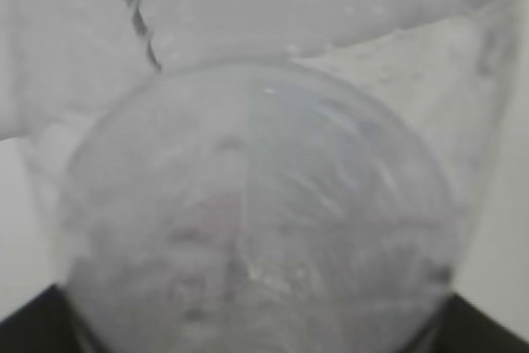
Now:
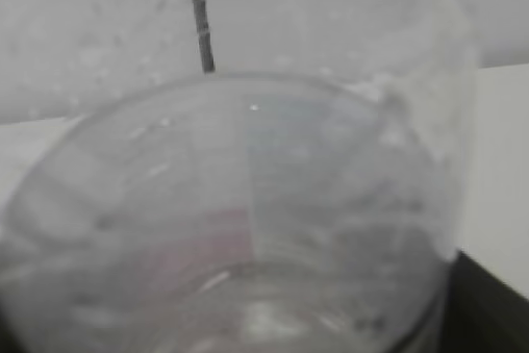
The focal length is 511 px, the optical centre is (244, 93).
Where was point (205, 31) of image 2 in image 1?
[144, 42]
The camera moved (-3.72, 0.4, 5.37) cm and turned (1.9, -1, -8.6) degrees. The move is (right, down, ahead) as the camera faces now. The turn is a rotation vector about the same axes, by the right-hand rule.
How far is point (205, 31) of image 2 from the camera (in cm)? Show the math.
Same point in image 1: (144, 42)
Lens distortion: small
Without the rotation = (144, 42) rotated by (-1.9, 1, 8.6) degrees = (161, 46)
Disparity in x = 161 - 205 = -44 px
Pixels from centre = 161 - 244 = -83 px
Depth = (focal length · move right - pixels from centre · move ahead) / disparity = (511 · (-3.72) - (-83) · 5.37) / (-44) = (-1900.92 - (-445.71)) / (-44) = -1455.21 / (-44) = 33.1 cm
